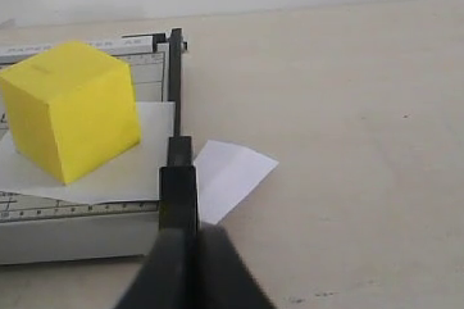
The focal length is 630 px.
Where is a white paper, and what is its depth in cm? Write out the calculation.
Location: (232, 169)
Edges: (200, 151), (245, 196)
Size in the image = √((245 - 200)² + (196 - 151)²) = 64 px
Real size ≈ 4.5 cm
Distance = focal length · real size / size in the image = 630 · 4.5 / 64 = 44.3 cm
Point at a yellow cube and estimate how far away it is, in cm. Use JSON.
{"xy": [67, 95], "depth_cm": 37.9}
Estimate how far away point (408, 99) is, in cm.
52.2
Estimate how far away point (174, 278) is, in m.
0.096
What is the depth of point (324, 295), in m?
0.358
